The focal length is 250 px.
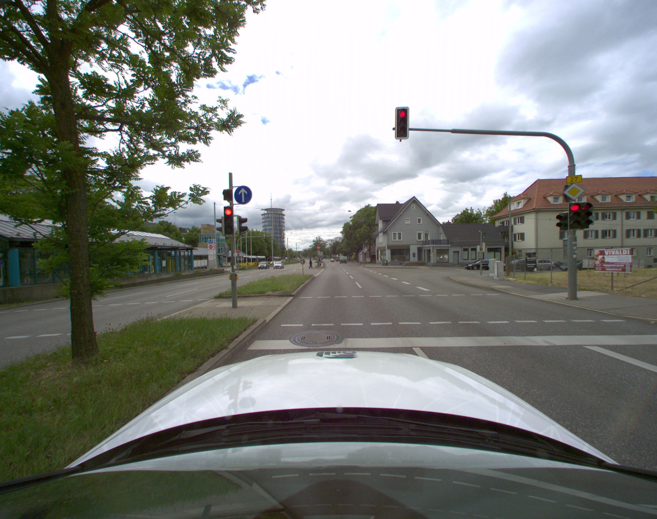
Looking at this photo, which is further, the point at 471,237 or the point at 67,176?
the point at 471,237

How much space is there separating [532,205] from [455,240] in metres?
13.8

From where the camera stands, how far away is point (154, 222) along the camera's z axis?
11.8 feet

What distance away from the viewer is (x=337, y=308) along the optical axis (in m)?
7.42

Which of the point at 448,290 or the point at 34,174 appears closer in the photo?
the point at 34,174

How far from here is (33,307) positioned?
10761 mm

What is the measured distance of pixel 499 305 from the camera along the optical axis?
783 cm

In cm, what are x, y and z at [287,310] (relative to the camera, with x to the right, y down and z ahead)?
(-136, 155, 736)

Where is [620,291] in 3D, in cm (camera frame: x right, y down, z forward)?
(1026, 117, 878)

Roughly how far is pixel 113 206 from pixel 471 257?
4415cm

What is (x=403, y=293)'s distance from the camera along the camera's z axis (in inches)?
415

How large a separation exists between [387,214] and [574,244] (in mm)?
29889

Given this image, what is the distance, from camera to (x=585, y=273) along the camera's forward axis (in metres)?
15.2

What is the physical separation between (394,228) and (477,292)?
1334 inches

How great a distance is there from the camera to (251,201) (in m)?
7.67

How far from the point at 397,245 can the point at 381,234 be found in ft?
17.7

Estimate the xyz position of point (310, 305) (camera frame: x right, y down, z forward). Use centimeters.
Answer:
(-76, 155, 820)

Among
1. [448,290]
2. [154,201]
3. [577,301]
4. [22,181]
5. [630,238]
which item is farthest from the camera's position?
[630,238]

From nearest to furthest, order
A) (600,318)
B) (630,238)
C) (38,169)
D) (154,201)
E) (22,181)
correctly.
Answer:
(38,169) < (22,181) < (154,201) < (600,318) < (630,238)

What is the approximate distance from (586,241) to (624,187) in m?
13.3

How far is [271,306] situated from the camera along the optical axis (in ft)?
25.5

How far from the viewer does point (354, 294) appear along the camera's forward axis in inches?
409

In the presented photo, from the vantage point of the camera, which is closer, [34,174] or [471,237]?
[34,174]
